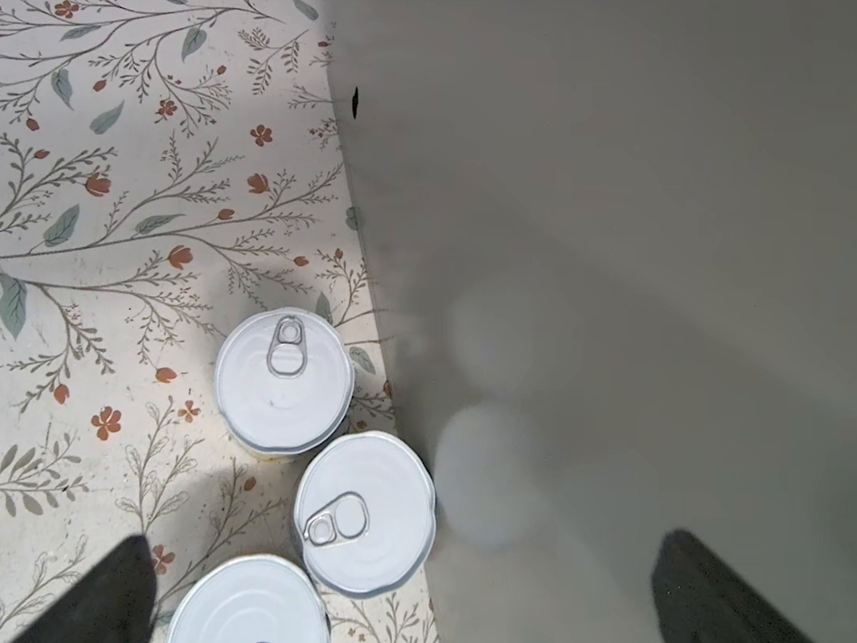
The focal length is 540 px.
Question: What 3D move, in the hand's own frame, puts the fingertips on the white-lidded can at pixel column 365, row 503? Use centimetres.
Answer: In the end effector's frame, the offset from the fingertips to the white-lidded can at pixel column 365, row 503 is 1.9 cm left, 14.5 cm down and 13.6 cm forward.

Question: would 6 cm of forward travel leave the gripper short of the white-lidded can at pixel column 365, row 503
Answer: Yes.

